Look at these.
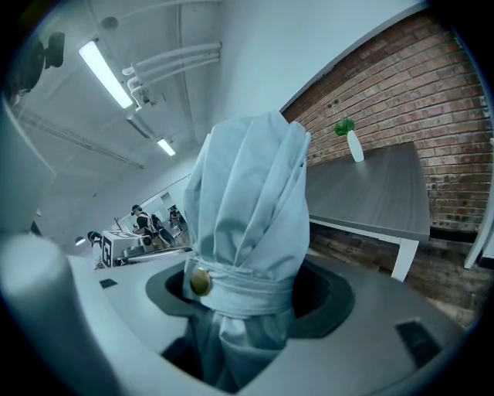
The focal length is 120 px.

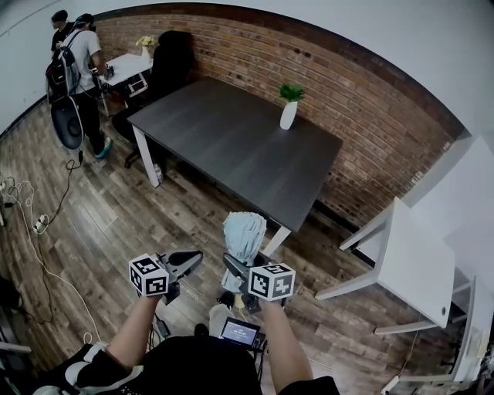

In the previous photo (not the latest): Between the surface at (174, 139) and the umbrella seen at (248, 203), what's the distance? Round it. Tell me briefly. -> Somewhere around 440 cm.
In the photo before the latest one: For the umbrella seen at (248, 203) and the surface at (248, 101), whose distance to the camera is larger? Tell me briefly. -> Probably the surface at (248, 101).
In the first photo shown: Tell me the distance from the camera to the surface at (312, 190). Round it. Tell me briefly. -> 63 cm.
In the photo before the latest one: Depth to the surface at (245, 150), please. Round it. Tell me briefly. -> 8 cm or so.
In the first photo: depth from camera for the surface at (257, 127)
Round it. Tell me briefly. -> Somewhere near 8 cm.
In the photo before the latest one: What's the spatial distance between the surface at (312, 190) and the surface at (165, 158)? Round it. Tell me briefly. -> Close to 523 cm.
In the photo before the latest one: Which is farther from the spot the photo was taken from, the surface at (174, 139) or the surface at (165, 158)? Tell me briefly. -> The surface at (165, 158) is the more distant one.
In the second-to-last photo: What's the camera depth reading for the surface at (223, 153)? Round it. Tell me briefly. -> Depth: 9 cm.
